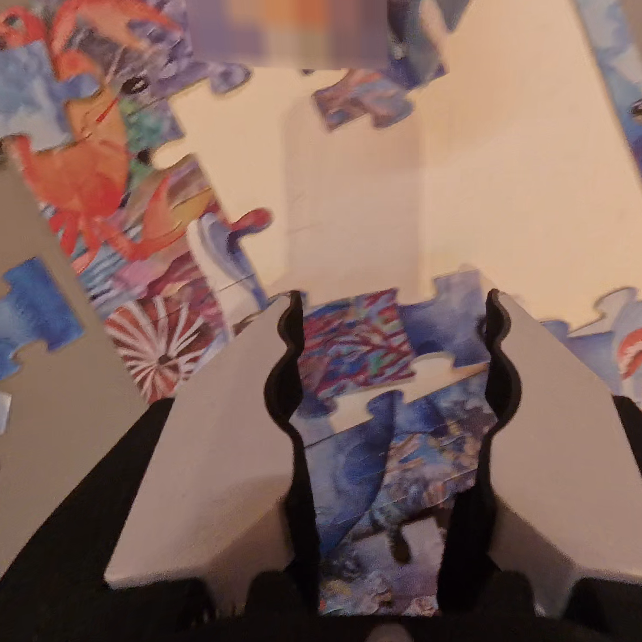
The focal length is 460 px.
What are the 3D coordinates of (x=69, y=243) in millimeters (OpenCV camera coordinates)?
(-90, -28, 190)

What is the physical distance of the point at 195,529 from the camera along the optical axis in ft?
0.224

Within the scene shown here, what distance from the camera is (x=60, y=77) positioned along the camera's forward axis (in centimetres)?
18.4

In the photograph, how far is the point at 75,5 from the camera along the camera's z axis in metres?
0.180

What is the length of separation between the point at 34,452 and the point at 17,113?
0.128 metres

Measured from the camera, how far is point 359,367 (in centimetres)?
17.3

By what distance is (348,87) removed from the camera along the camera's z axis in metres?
0.164

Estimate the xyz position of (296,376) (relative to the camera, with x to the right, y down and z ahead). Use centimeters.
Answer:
(-0.4, 1.4, 10.9)

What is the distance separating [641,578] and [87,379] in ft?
0.633

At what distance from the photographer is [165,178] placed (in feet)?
0.591

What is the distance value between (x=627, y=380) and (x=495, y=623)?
0.466 ft

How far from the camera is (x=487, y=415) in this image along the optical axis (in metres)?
0.164

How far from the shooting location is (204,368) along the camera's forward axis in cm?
10.2

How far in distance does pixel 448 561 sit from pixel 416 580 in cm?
1.6

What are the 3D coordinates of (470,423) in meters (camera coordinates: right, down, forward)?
(0.059, 0.040, 0.166)

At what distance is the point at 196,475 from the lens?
0.077 meters
